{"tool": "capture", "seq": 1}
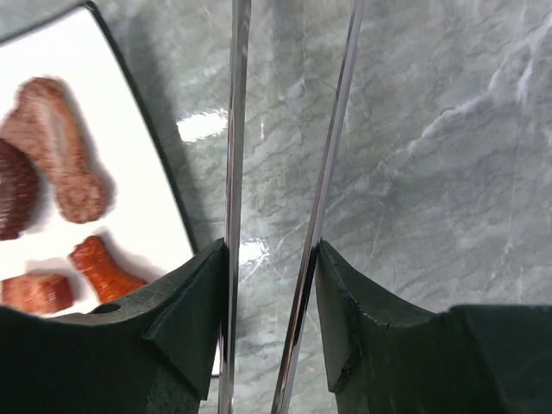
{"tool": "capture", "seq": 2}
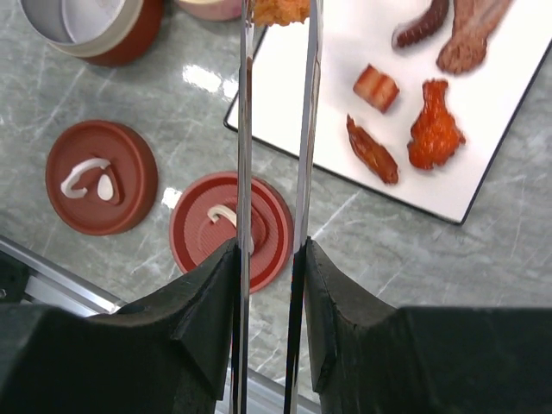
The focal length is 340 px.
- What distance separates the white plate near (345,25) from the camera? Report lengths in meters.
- ~0.284 meters.
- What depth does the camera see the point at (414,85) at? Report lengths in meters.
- ~0.278 meters.
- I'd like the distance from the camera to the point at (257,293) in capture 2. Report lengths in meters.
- ~0.325 meters.
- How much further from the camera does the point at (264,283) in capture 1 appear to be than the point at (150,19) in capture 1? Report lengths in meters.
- ~0.033 meters.
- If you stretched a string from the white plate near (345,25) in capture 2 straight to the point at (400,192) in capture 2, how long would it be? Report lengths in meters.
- ~0.148 meters.
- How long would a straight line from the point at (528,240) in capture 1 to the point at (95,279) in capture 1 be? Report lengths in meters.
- ~0.254 meters.
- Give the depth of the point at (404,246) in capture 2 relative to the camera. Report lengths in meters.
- ~0.297 meters.
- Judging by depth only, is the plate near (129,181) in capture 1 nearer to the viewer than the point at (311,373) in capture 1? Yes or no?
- Yes.
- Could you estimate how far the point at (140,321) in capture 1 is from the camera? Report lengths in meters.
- ~0.062 meters.
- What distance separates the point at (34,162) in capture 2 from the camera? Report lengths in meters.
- ~0.363 meters.
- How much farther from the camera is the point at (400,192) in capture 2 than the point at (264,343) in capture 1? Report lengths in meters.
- 0.051 meters.
